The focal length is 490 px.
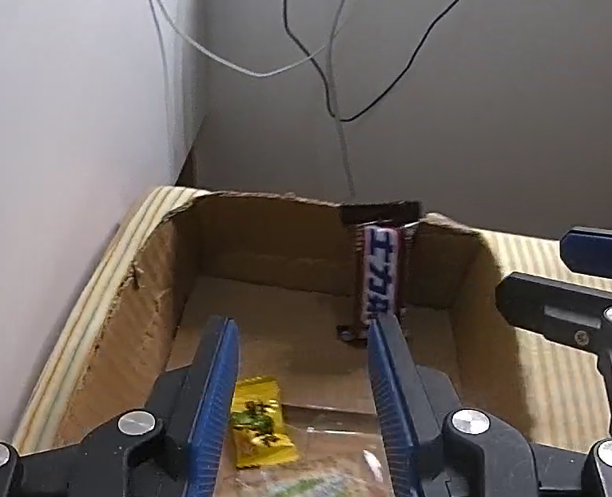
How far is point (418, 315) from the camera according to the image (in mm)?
280

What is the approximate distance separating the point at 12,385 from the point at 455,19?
57.4cm

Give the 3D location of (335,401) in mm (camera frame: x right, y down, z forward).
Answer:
(14, 76, 236)

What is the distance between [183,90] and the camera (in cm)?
51.5

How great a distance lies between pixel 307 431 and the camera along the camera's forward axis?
224mm

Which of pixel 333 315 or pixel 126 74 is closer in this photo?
pixel 333 315

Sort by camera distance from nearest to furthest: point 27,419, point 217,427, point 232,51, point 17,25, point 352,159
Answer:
point 217,427 < point 17,25 < point 27,419 < point 232,51 < point 352,159

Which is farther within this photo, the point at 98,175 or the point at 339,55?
the point at 339,55

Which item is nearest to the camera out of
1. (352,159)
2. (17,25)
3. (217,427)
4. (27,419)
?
(217,427)

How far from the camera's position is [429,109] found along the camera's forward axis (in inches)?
24.29

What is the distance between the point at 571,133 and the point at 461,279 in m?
0.49

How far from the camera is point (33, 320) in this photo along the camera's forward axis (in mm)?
258

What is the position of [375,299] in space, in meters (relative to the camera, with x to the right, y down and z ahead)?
(0.035, 0.026, 0.244)

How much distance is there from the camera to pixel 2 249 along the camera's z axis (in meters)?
0.22

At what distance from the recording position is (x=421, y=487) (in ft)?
0.23

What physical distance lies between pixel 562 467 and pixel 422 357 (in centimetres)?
18.9

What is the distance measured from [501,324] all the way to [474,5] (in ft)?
1.48

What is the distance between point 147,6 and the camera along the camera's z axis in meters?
0.36

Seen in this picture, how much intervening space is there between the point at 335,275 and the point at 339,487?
129mm

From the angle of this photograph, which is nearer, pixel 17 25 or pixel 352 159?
pixel 17 25

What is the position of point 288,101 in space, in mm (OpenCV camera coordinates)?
(-24, -191, 622)

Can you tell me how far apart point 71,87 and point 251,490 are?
0.811ft

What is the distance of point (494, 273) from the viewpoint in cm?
22.8
